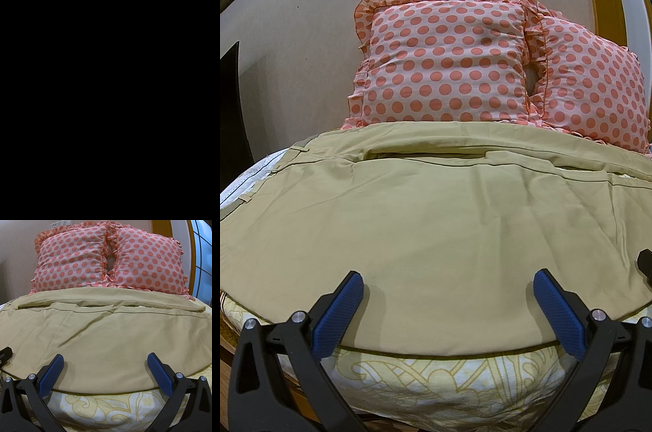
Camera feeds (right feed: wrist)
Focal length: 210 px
What's the z-distance of the point at (572, 160) from the camera? Tell me briefly.
About 233 millimeters.
Is the point at (515, 74) further back in the scene than the point at (499, 254)? (yes/no)
Yes.
Between the point at (453, 326) and the point at (488, 47), which is nearer the lens? Tell me briefly.
The point at (453, 326), it seems.
What is the distance between the camera and the point at (490, 250)? Answer in a sentence.
I'd estimate 129 millimeters.
depth of the point at (413, 183)
Answer in a sentence.
I'd estimate 207 millimeters.
How far is the point at (490, 250) away from the point at (488, 47)? Tell me briefly.
About 480 millimeters, straight-line.
